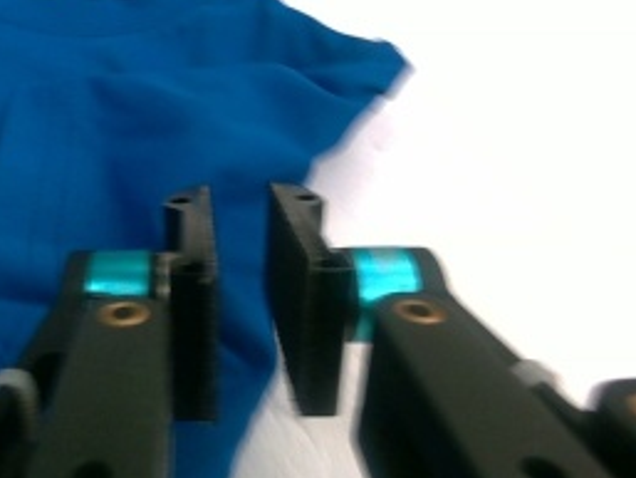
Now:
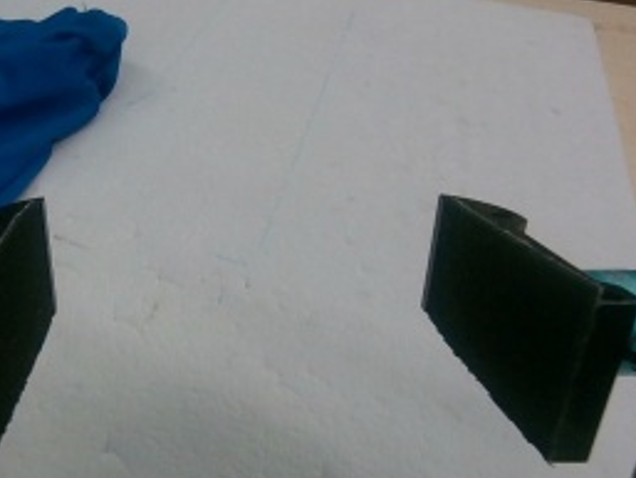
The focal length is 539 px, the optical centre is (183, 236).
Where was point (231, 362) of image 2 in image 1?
out of view
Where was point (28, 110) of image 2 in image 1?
[214, 154]
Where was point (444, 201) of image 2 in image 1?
on the gripper
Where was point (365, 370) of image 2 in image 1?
out of view
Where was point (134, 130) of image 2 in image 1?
[335, 180]
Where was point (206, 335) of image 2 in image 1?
out of view
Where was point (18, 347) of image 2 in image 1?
on the gripper
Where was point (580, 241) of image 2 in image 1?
out of view
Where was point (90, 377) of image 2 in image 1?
out of view
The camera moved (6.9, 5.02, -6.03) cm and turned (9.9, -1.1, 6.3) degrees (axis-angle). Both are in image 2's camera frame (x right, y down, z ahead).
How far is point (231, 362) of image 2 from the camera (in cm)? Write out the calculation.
Match in image 1: out of view, so can't triangulate
Estimated depth ≈ 15.1 cm
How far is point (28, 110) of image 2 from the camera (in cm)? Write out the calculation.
Match in image 1: (214, 154)
Lens distortion: small
With the camera's turn undone = (214, 154) rotated by (-9.9, 1.1, -6.3) degrees = (220, 244)
Shift in x = 220 − 28 = 192 px
Pixels from centre = 220 − 183 = 37 px
Depth = (focal length × move right − pixels from centre × move ahead) / shift = (539 × 6.9 − 37 × (-6.03)) / 192 = (3719.1 − (-223.11)) / 192 = 3942.21 / 192 = 20.5 cm
